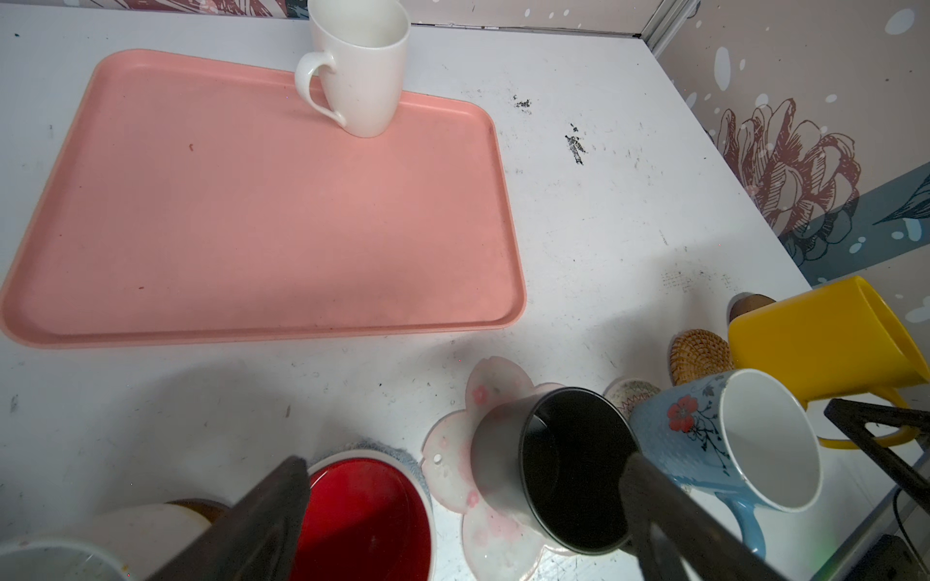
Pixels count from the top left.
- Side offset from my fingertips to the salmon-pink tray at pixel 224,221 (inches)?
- 7.9 in left
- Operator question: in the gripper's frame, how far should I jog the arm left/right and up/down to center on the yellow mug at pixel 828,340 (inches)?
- 11.0 in right; 2.3 in down
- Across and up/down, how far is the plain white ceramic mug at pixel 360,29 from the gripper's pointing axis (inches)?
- 3.6 in left; 5.9 in up
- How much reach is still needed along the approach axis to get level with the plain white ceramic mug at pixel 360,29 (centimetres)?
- 31.2 cm
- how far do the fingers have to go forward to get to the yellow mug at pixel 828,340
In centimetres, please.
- 13.7 cm
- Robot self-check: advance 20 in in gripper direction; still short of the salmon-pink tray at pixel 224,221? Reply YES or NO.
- NO
